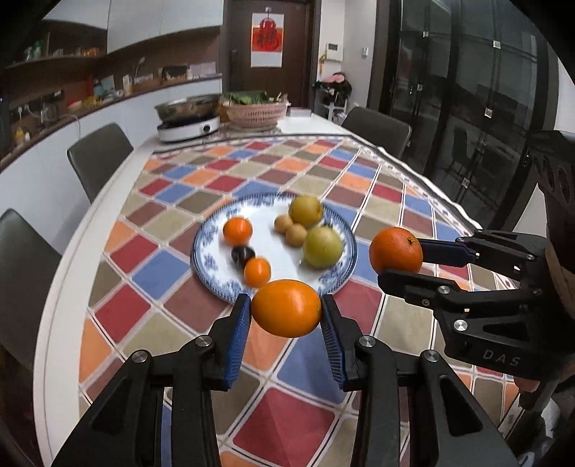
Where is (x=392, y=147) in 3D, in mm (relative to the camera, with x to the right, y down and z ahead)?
(391, -352, 682)

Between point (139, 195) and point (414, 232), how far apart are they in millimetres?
553

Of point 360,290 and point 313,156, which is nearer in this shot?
point 360,290

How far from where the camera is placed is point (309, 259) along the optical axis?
256 mm

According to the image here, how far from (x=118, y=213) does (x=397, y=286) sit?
47.6cm

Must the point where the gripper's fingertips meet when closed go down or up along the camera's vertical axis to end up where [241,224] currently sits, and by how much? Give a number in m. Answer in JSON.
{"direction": "up", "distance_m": 0.061}

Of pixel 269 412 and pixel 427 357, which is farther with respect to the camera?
pixel 269 412

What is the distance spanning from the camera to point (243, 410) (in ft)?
0.49

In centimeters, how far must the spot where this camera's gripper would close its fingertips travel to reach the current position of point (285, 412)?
11.3

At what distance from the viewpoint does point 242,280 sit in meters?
0.25

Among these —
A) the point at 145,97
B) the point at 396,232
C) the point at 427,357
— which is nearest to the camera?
the point at 427,357

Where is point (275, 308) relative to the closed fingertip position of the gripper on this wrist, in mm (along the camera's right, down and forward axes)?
(-4, -5, -29)

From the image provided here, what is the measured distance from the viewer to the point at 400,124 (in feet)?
2.15

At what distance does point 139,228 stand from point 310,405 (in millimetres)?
359

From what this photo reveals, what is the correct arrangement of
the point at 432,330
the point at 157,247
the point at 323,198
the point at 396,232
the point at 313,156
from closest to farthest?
the point at 396,232 → the point at 432,330 → the point at 157,247 → the point at 323,198 → the point at 313,156

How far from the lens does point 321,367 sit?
18.4 centimetres

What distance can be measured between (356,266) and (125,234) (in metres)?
0.37

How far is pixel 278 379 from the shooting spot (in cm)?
17.5

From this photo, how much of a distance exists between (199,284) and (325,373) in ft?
0.56

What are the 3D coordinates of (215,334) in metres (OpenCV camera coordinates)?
(-0.029, 0.037, 0.083)

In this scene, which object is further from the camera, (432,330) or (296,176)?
(296,176)

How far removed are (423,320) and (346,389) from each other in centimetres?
21.7

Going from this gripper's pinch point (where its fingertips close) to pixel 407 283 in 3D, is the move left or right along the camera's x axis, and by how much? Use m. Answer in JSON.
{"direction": "right", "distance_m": 0.075}

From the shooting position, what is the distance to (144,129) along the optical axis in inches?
56.15

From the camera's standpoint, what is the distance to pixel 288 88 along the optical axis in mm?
1976

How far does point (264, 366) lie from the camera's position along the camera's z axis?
7.25 inches

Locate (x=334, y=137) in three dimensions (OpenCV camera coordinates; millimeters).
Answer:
(180, -391, 724)
